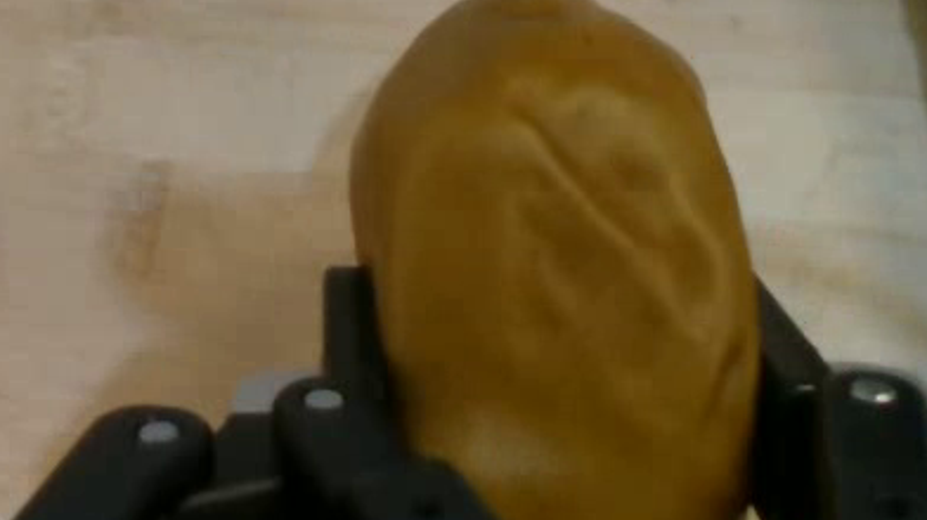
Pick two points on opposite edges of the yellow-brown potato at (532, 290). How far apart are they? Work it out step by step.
Physical span ≈ 4.0 cm
Edge pixels: (381, 329), (746, 237)
Apparent span = √((746 − 381)² + (329 − 237)²) = 376 px
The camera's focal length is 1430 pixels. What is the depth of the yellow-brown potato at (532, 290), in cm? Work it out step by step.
Depth = focal length × physical span / apparent span = 1430 × 4.0 / 376 = 15.2 cm
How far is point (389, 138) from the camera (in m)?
0.168
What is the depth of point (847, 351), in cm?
26.1
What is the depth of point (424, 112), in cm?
16.3
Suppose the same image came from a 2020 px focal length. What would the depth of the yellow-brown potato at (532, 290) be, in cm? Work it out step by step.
Depth = focal length × physical span / apparent span = 2020 × 4.0 / 376 = 21.5 cm
